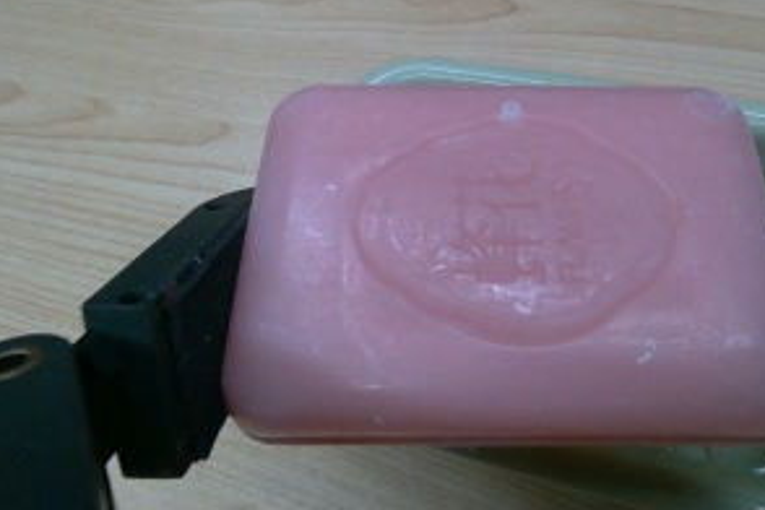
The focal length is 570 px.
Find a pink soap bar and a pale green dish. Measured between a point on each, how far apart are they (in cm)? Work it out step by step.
Pink soap bar: pixel (516, 279), depth: about 7.0 cm
Pale green dish: pixel (748, 467), depth: about 12.2 cm
Gap across the image: about 7.4 cm
Depth gap = 12.2 - 7.0 = 5.2 cm
Total distance = sqrt(gap across the image^2 + depth gap^2) = sqrt(7.4^2 + 5.2^2) = 9.0 cm
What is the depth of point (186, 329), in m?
0.07
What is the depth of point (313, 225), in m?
0.07
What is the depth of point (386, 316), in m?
0.07
